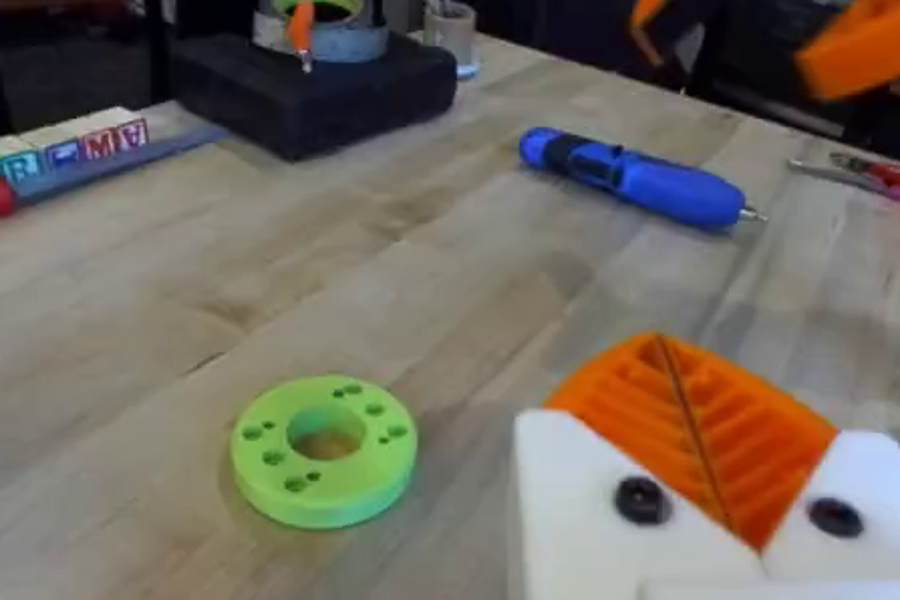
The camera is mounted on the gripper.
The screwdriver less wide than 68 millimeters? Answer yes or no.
yes
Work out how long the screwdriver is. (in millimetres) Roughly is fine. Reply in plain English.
The actual length of the screwdriver is close to 208 millimeters.
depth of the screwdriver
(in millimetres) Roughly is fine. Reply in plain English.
Relative to the camera, the screwdriver sits at a depth of 626 millimeters.
